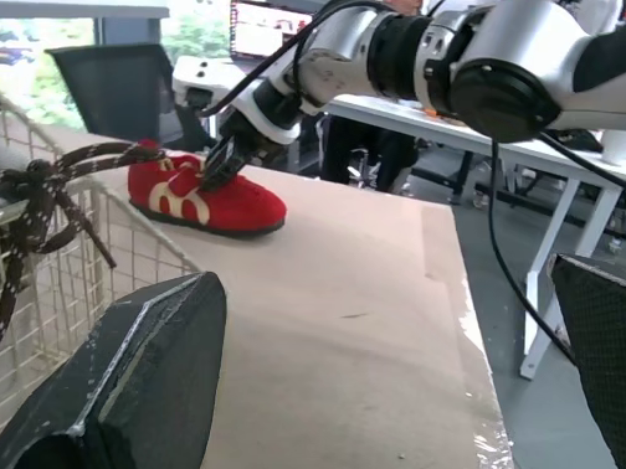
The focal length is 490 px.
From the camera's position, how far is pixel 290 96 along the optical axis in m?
0.418

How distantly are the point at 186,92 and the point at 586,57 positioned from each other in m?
0.351

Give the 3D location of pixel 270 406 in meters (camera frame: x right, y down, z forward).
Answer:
(-0.025, 0.102, 0.290)

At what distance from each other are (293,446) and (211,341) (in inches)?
7.97

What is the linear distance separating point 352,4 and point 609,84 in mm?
191

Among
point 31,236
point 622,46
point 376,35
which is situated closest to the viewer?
point 31,236

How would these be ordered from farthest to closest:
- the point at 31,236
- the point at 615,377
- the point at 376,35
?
the point at 376,35 > the point at 31,236 > the point at 615,377

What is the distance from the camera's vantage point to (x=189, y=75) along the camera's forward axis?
0.481 m

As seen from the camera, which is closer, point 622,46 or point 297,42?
point 622,46

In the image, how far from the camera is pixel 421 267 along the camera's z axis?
0.468 m

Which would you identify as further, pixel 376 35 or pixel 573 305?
pixel 376 35

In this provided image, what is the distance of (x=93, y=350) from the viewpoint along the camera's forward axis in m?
0.065

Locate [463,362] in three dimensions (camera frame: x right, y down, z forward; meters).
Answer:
(0.111, 0.094, 0.348)

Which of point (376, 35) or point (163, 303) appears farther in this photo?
point (376, 35)

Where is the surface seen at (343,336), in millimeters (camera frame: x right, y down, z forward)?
(23, 75, 360)

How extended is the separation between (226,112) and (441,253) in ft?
0.828

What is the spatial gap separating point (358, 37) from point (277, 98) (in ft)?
0.309

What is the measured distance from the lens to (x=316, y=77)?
387 mm

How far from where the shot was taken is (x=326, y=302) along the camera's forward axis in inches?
15.59

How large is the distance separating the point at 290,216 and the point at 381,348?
0.218 meters

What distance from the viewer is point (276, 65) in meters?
0.410

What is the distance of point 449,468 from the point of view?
26.5 centimetres

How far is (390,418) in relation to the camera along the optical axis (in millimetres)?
293
